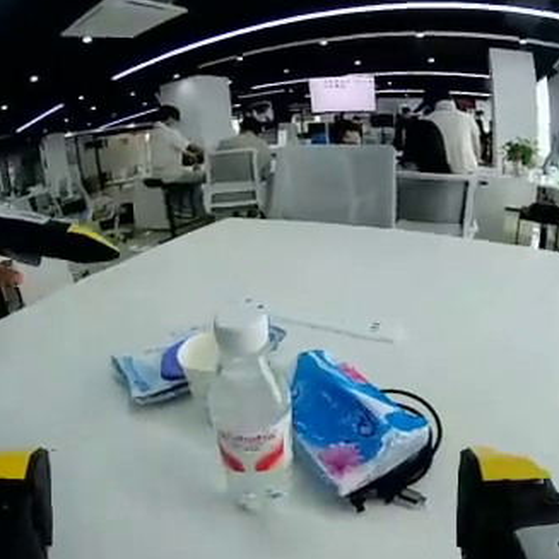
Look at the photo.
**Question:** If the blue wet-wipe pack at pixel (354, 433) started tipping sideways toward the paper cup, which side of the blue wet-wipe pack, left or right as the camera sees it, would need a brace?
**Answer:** left

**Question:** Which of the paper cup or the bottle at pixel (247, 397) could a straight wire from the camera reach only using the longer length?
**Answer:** the paper cup

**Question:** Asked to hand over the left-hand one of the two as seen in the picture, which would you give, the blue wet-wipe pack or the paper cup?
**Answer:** the paper cup

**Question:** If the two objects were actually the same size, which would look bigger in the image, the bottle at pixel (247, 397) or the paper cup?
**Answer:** the bottle

